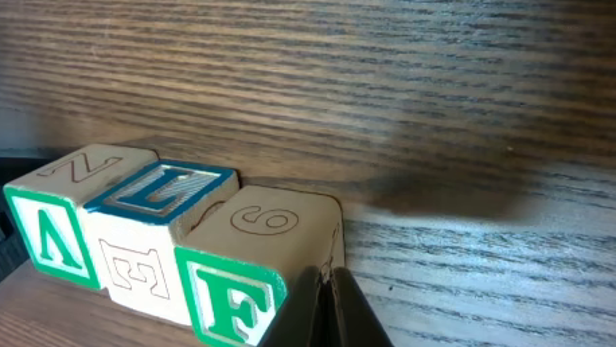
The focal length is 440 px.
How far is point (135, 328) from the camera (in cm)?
18.2
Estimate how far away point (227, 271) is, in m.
0.09
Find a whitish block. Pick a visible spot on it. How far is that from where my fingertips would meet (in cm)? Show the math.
Where the fingertips would meet: pixel (322, 290), depth ~ 9.5 cm
Whitish block: pixel (145, 213), depth ~ 10.5 cm
Forward = object depth - fingertip depth = 10.5 - 9.5 = 1.0 cm
Right of the fingertips ~ -4.2 cm
Down from the fingertips ~ -1.5 cm
Distance = sqrt(forward**2 + right**2 + down**2) = sqrt(1.0**2 + (-4.2)**2 + (-1.5)**2) = 4.6 cm
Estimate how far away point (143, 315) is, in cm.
17.5
